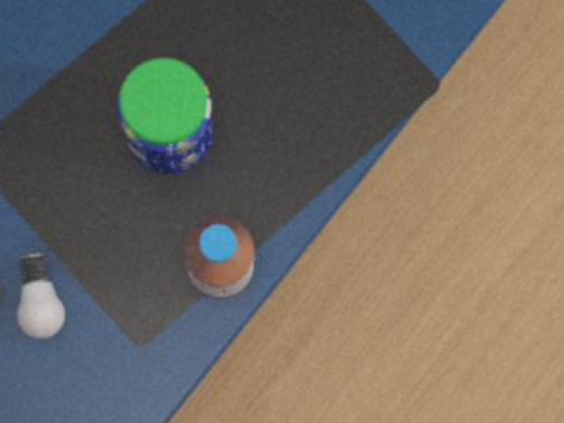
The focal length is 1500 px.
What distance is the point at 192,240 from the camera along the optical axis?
1.274 metres

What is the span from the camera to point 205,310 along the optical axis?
136.3 centimetres

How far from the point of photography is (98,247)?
54.00 inches

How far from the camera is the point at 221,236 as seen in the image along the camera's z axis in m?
1.245

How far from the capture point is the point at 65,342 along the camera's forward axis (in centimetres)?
135.5

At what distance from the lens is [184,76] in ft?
4.210

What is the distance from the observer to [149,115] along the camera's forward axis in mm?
1276
